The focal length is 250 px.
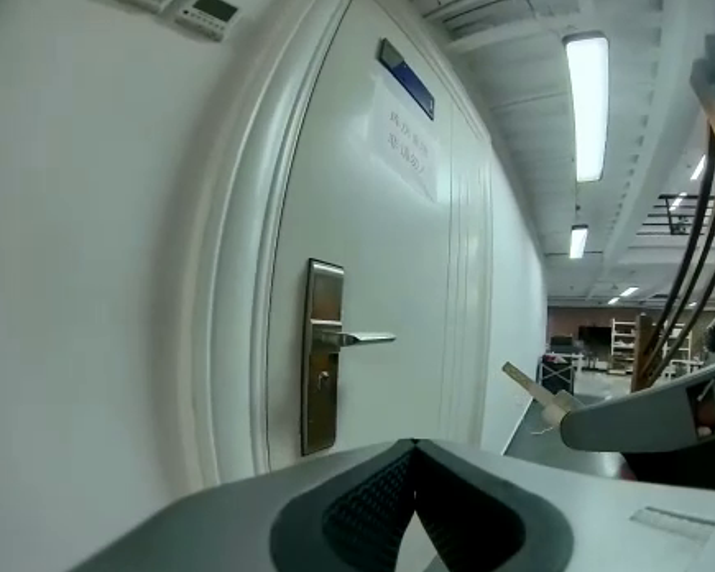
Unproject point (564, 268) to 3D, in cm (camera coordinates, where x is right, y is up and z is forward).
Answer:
(306.3, 35.6, 294.7)

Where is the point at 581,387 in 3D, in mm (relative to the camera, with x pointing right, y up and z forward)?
(3295, -1464, 2569)

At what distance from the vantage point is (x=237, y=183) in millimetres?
311

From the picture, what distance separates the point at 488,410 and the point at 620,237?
9.024ft

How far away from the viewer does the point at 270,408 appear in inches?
13.18

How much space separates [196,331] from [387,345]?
1.185 feet

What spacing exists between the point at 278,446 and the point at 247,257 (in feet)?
0.902

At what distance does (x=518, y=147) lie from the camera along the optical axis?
1.552m

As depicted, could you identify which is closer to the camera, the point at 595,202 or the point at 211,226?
the point at 211,226

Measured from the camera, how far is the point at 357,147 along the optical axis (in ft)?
1.575

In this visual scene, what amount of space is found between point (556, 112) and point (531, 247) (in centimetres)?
133.9

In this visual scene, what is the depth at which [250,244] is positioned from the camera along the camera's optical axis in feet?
1.068

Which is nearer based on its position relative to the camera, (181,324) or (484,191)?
(181,324)

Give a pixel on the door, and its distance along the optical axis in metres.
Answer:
(380, 285), 0.514 metres

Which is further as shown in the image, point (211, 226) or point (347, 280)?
point (347, 280)

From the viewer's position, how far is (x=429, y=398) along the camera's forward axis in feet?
2.082

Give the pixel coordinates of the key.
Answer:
(521, 387)

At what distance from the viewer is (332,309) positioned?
0.417 metres

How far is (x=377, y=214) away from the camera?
51.7 cm
